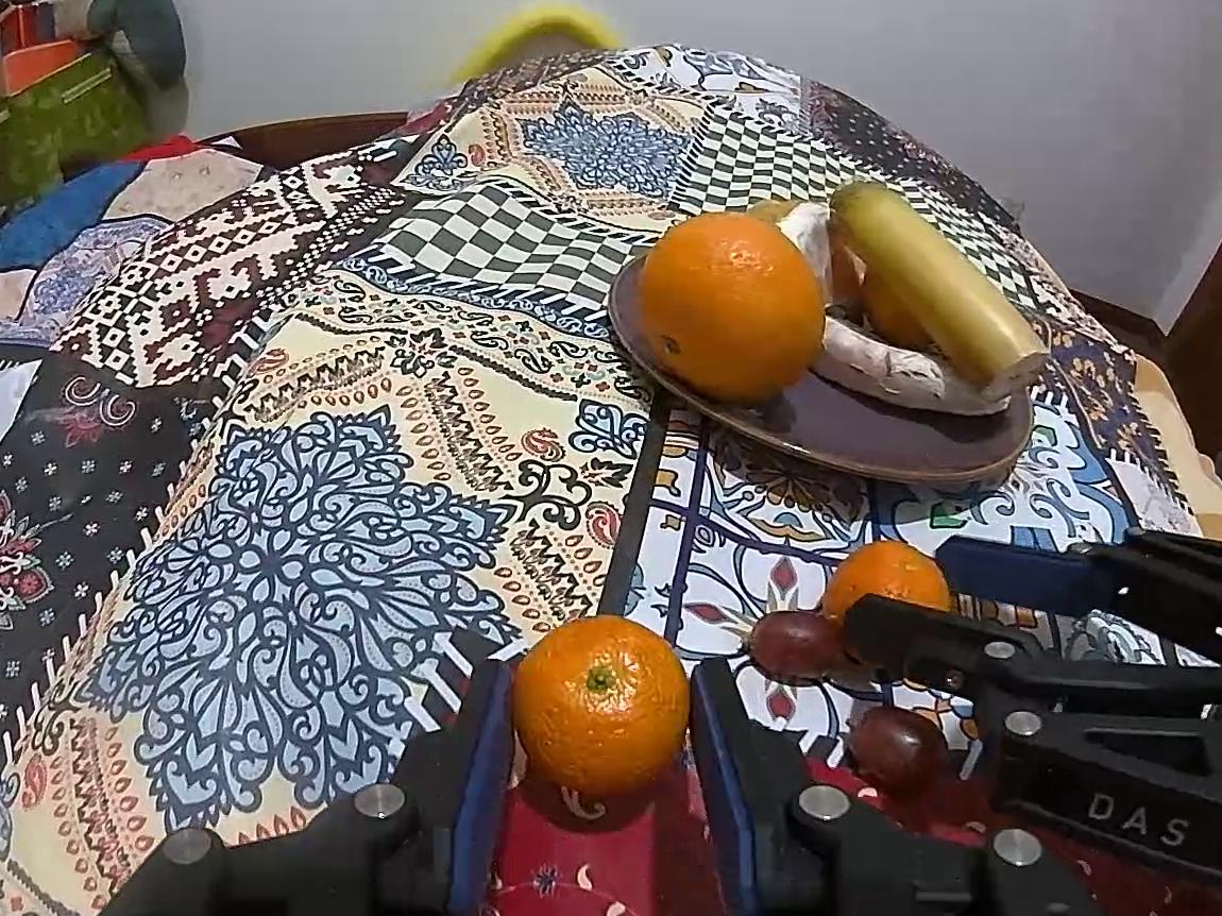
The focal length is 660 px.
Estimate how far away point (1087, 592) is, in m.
0.15
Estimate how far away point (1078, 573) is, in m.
0.15
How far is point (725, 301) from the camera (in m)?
0.19
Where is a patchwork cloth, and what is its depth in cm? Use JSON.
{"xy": [307, 487], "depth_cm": 17.1}
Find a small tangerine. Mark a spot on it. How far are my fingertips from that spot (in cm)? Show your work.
Where the fingertips would meet: at (604, 683), depth ≈ 13.1 cm
Small tangerine: at (601, 718), depth ≈ 10.6 cm
Ahead = object depth - fingertip depth = 10.6 - 13.1 = -2.5 cm
Right of the fingertips ≈ 0.0 cm
Down from the fingertips ≈ 0.0 cm
Total distance = √(ahead² + right² + down²) = √((-2.5)² + 0.0² + 0.0²) = 2.5 cm
